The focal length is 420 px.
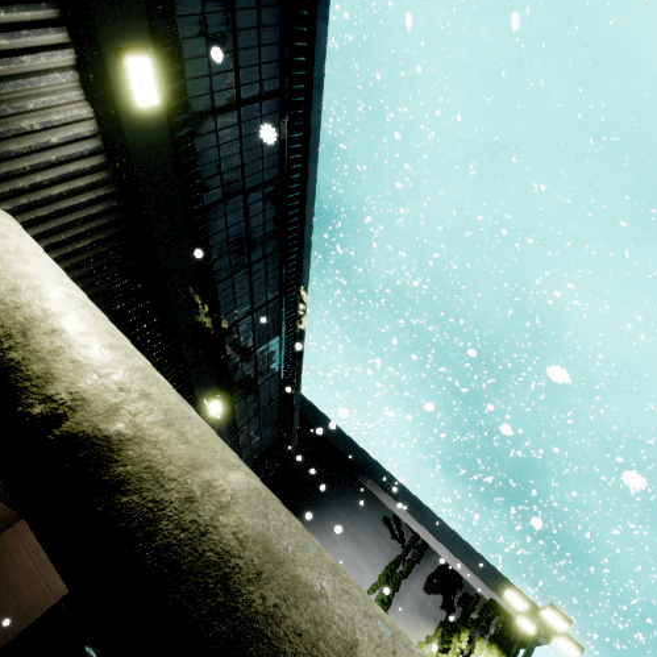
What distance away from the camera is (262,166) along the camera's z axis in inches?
240

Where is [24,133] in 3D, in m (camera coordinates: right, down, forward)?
(-2.59, -1.67, 3.72)

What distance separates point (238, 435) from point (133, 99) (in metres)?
8.25

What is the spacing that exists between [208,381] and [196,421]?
5.66 metres

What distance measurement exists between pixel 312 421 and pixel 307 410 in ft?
2.02

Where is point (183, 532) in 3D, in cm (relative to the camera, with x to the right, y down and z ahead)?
(-70, 99, 215)

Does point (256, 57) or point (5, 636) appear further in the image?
point (5, 636)

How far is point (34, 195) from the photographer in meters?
4.09

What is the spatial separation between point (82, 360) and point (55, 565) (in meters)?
1.11

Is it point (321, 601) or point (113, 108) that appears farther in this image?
point (113, 108)

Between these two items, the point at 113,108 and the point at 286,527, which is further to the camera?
the point at 113,108

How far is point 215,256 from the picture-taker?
6.53m

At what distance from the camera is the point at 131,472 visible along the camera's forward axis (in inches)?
91.0

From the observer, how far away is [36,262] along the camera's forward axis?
340 cm

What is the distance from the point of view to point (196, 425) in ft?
8.93

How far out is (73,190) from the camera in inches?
169

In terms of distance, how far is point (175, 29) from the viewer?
404 centimetres

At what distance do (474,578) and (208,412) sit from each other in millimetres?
12713

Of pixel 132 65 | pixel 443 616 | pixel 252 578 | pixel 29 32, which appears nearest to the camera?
pixel 252 578

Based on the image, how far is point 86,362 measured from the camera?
108 inches

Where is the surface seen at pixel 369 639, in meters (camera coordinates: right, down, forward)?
(0.20, 1.44, 2.02)

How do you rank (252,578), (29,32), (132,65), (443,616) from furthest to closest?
(443,616) > (132,65) > (29,32) > (252,578)

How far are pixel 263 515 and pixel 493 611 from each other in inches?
661
